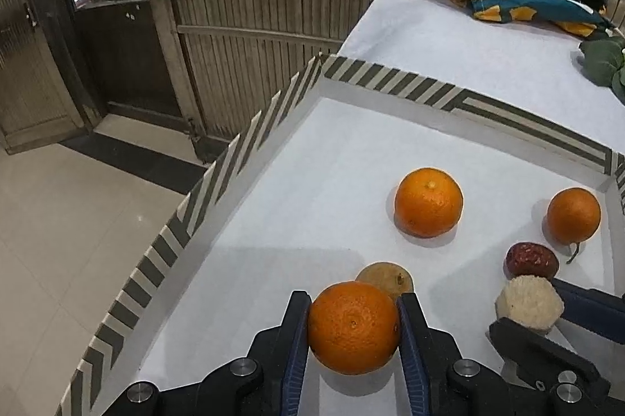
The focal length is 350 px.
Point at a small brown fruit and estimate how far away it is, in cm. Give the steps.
Location: (389, 277)
Edges: (366, 267), (412, 290)
Span in pixels = √((412 − 366)² + (290 − 267)²) = 51 px
Actual span ≈ 2.1 cm
Depth = focal length × actual span / span in pixels = 350 × 2.1 / 51 = 14.4 cm
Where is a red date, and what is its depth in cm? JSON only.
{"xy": [526, 259], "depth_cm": 15.2}
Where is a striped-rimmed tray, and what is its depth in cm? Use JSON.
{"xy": [548, 145], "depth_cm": 19.6}
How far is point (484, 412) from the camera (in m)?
0.063
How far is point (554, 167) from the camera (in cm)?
20.5
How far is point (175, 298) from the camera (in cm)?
14.4
